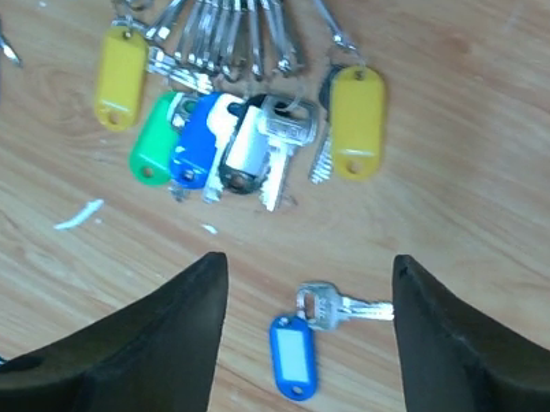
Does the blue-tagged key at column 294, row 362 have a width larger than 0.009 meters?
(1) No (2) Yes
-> 2
